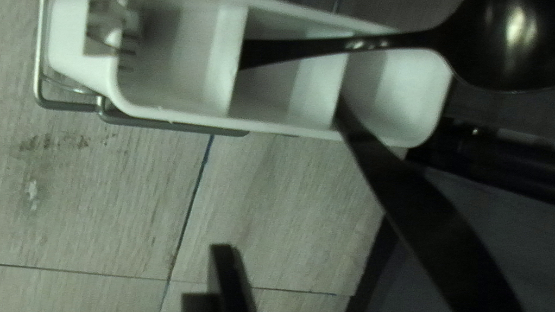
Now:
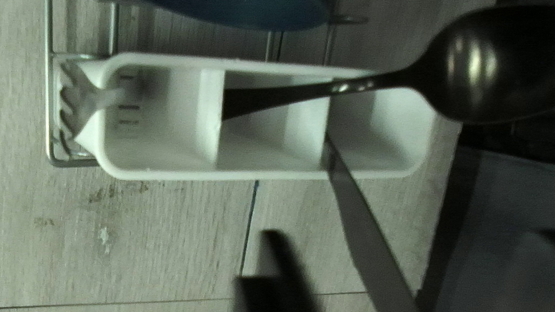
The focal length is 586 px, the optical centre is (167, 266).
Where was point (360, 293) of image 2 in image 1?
[295, 291]
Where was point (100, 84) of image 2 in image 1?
moved
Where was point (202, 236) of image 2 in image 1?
[140, 208]
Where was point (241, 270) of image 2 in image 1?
[177, 252]
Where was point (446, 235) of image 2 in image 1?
[381, 247]
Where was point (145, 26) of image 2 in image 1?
out of view
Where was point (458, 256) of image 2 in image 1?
[390, 269]
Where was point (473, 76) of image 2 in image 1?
moved
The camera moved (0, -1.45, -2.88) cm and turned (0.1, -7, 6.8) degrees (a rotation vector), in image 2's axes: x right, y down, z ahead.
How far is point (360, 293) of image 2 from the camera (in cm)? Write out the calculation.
Match in image 1: (295, 291)
Lens distortion: small
With the camera's turn undone = (295, 291) rotated by (-0.1, 7, -6.8) degrees = (375, 273)
Disparity in y = 273 - 293 = -20 px
Pixels from centre = 273 - 266 = 7 px
Depth = (focal length * move down - pixels from centre * move ahead) / disparity = (586 * (-1.45) - 7 * (-2.88)) / (-20) = (-849.7 - (-20.16)) / (-20) = -829.54 / (-20) = 41.5 cm
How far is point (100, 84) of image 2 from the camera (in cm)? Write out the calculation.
Match in image 1: it moved, so can't triangulate
Depth: about 21.0 cm
